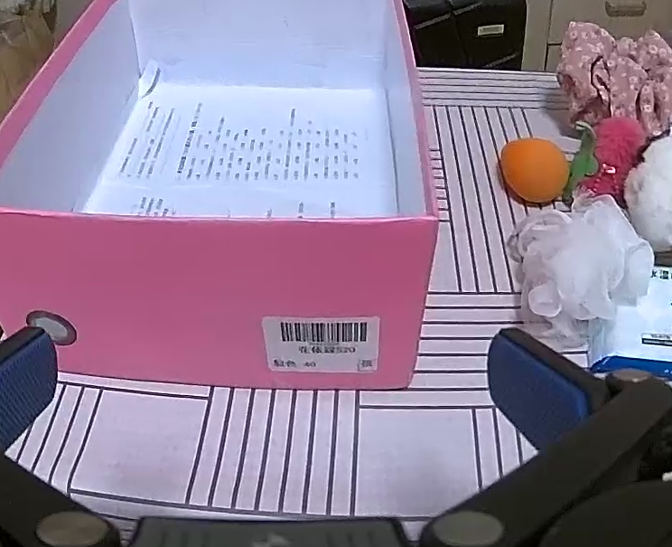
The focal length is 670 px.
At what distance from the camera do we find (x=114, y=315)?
0.938 ft

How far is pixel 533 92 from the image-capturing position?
52.1 centimetres

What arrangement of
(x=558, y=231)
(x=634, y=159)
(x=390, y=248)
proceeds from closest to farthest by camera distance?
(x=390, y=248) < (x=558, y=231) < (x=634, y=159)

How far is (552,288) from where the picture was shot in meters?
0.32

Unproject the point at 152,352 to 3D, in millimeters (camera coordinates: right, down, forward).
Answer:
(-85, 38, 305)

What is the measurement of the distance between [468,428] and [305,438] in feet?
0.25

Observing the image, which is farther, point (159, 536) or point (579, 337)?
point (579, 337)

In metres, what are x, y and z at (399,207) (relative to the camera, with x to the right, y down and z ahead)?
(0.039, -0.040, 0.408)

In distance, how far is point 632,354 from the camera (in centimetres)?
31.5

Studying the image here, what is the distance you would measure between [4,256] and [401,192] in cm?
21.8

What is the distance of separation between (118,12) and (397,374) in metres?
0.33

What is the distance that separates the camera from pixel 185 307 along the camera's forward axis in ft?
0.92

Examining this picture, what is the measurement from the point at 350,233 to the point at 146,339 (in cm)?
11.3

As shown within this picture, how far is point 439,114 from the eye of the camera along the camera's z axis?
50.0 centimetres

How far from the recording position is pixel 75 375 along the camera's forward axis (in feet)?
1.06

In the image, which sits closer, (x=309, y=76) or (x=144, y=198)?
(x=144, y=198)

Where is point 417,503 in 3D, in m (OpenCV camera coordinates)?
(0.037, 0.100, 0.281)

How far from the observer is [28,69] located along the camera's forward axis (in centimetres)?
108.8

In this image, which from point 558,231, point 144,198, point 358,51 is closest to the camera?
point 558,231

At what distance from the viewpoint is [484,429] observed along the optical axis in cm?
30.7

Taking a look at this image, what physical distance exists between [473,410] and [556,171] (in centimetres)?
17.2

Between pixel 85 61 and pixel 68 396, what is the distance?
21.1 cm

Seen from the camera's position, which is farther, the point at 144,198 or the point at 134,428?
the point at 144,198
